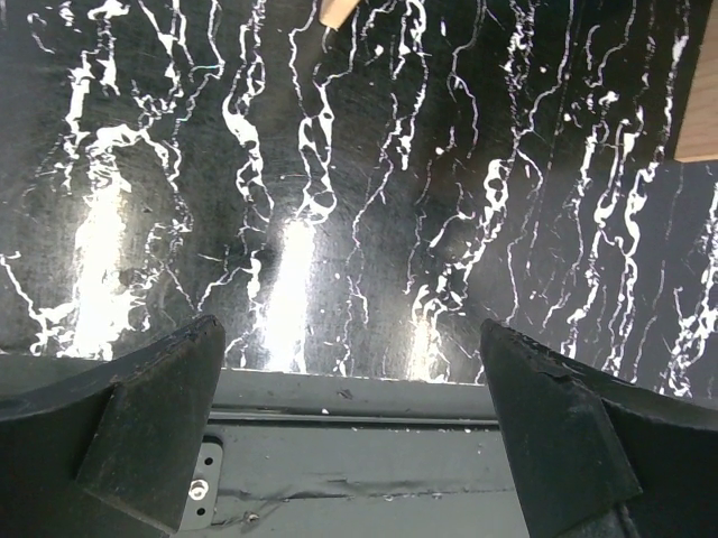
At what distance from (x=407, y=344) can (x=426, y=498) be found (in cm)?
14.8

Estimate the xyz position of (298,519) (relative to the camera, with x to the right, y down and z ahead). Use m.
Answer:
(-0.051, 0.202, 0.356)

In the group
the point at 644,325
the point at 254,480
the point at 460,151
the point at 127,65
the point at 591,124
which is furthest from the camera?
the point at 644,325

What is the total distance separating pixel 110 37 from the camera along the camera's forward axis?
274mm

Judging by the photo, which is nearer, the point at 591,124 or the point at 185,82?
the point at 185,82

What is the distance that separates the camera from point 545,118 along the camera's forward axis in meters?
0.390

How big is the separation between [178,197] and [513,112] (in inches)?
11.14

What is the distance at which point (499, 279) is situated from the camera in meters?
0.396

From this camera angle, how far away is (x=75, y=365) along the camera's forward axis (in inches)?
11.57

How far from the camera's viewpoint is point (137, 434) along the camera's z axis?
9.1cm

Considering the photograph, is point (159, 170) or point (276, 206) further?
point (276, 206)

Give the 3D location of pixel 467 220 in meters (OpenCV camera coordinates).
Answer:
(0.092, -0.046, 0.377)

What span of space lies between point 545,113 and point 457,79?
94mm

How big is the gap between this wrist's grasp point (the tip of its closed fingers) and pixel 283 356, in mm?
202

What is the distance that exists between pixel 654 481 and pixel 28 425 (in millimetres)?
92

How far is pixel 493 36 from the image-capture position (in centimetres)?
36.2

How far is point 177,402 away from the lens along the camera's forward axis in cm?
11.1

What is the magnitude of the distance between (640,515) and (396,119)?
0.318m

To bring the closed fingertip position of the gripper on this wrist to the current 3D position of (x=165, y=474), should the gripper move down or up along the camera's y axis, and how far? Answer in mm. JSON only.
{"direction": "down", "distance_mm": 30}

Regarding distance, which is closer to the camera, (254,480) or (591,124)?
(254,480)

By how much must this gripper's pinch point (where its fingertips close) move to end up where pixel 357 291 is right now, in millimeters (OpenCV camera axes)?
(-1, -4, 203)

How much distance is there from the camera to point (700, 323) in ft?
1.626

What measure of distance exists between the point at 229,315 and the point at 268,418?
0.298 ft

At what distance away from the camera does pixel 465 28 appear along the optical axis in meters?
0.353

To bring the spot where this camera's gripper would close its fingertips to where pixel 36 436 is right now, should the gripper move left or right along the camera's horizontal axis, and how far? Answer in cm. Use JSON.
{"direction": "left", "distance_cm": 4.5}

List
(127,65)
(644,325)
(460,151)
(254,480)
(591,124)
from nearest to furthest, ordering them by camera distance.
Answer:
(127,65), (254,480), (460,151), (591,124), (644,325)

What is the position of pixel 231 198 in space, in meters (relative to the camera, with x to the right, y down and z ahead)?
(-0.092, -0.053, 0.311)
